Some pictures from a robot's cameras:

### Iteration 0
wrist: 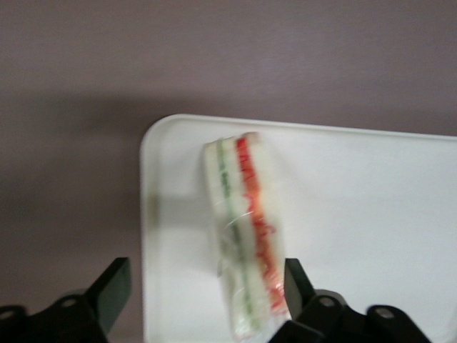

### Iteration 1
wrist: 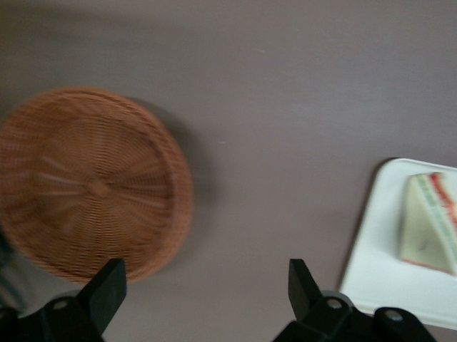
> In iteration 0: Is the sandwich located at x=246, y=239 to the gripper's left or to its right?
Right.
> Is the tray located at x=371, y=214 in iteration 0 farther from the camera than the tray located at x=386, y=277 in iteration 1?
Nope.
